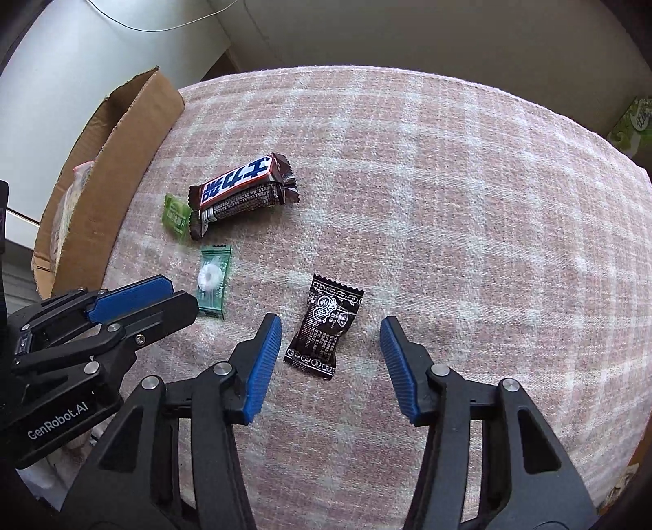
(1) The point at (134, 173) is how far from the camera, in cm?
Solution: 18.3 cm
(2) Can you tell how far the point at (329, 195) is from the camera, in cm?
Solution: 15.1 cm
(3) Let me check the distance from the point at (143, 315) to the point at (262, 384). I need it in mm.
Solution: 67 mm
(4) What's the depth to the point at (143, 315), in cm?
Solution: 9.3 cm
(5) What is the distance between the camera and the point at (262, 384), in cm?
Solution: 8.2 cm
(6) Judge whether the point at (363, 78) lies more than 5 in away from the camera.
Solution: yes
